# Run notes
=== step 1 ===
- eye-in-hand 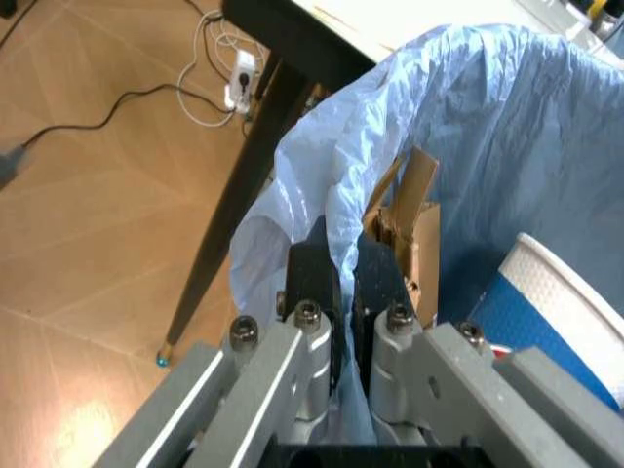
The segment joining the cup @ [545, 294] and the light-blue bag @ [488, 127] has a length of 0.073 meters.
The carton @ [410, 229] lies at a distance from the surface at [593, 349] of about 0.097 meters.
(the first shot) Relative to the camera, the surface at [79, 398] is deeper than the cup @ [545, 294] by 0.525 meters.
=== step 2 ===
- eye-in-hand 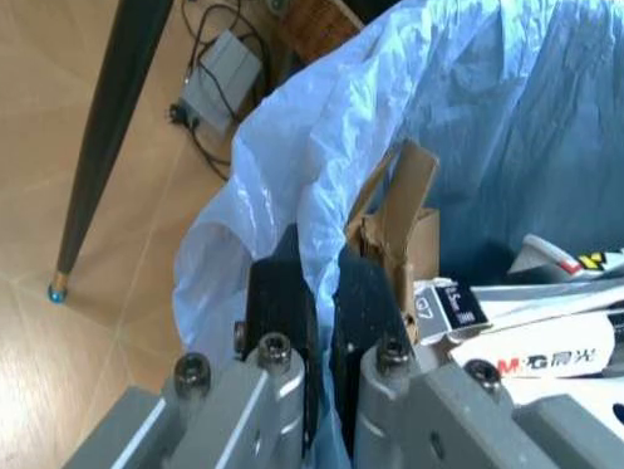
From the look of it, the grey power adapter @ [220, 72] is 1.084 meters from the camera.
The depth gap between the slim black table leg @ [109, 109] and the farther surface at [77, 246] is 0.190 meters.
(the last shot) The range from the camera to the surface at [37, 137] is 0.832 meters.
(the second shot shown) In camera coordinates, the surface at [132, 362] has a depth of 0.795 meters.
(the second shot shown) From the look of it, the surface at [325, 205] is 0.114 meters from the camera.
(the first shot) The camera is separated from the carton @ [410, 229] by 0.163 meters.
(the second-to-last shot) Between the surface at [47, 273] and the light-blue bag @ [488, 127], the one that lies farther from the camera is the surface at [47, 273].
